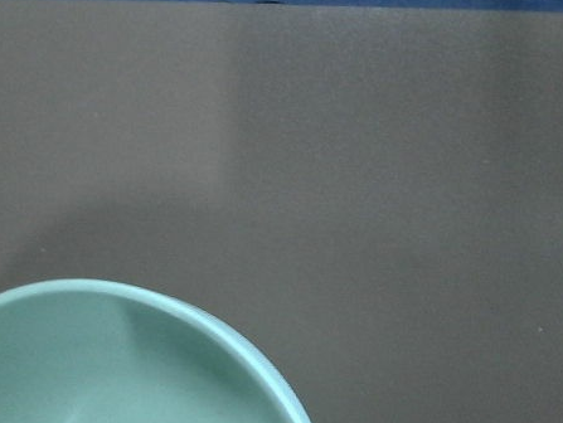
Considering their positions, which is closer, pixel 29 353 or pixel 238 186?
pixel 29 353

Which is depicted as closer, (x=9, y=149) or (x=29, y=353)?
(x=29, y=353)

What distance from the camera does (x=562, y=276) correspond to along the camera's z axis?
18.9cm

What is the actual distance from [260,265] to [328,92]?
63mm

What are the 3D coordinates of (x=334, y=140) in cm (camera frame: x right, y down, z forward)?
(1.8, -2.4, 19.8)

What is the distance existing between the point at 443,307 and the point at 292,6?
0.114 m

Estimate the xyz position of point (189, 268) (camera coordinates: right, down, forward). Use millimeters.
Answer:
(-32, 20, 201)

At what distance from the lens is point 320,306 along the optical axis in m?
0.196

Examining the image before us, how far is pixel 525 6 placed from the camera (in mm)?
193

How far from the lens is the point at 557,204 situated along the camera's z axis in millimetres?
190

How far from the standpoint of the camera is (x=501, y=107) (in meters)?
0.193

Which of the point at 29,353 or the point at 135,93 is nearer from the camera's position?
the point at 29,353

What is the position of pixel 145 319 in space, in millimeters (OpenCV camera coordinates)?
(-43, 34, 185)

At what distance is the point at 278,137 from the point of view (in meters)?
0.200

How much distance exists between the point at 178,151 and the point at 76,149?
1.45 inches

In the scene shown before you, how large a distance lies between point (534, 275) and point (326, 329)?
70mm

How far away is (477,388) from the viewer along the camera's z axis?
0.625 ft

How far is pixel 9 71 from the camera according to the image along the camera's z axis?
0.210 meters

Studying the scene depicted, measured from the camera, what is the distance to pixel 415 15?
0.646ft

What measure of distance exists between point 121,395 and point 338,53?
0.135m

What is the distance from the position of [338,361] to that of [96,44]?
0.455 feet
